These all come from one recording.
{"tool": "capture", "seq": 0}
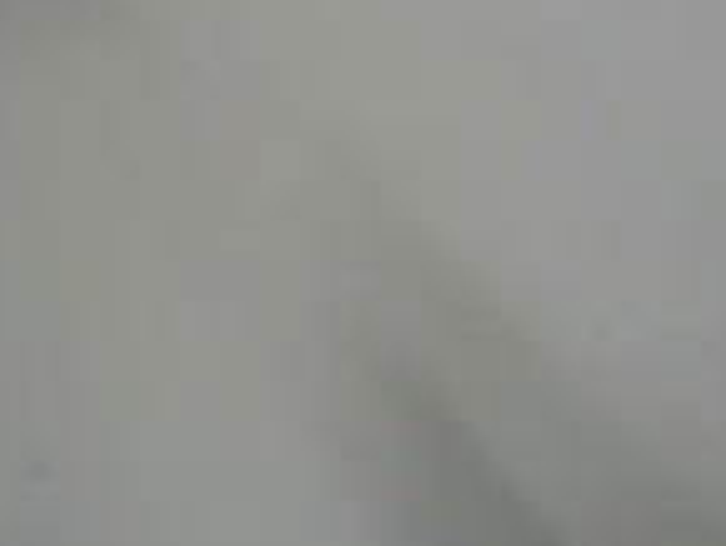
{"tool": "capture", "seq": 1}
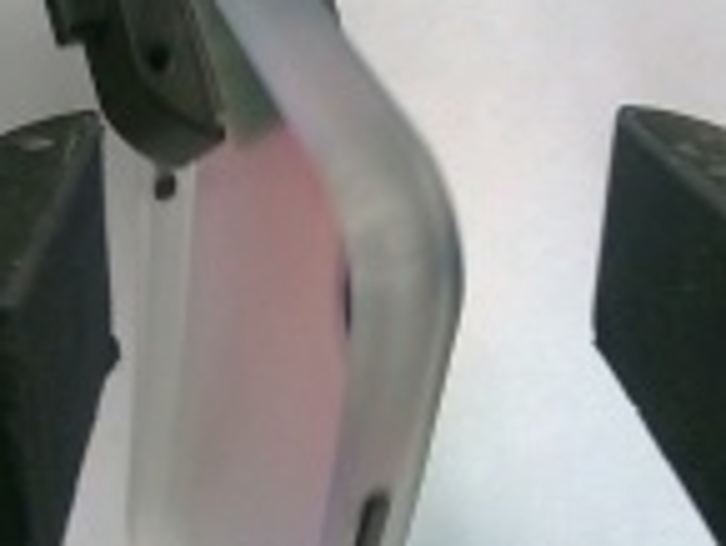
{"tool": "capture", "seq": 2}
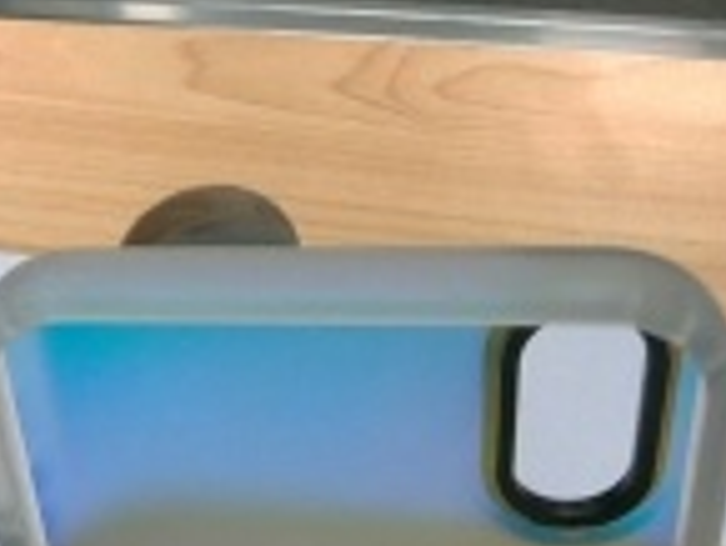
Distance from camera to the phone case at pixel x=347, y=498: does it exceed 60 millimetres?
Yes.

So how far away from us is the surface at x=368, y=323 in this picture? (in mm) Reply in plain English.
The camera is 103 millimetres from the surface at x=368, y=323.

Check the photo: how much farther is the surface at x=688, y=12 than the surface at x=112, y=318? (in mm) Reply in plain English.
Just about 1127 millimetres.

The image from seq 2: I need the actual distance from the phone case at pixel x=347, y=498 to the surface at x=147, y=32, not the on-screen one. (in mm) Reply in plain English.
Best guess: 255 millimetres.

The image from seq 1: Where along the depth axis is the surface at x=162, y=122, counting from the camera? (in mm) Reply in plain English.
Estimated at 137 millimetres.

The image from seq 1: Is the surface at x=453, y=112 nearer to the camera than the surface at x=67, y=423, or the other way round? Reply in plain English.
The surface at x=67, y=423 is closer.

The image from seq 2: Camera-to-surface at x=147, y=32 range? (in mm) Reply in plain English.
About 342 millimetres.

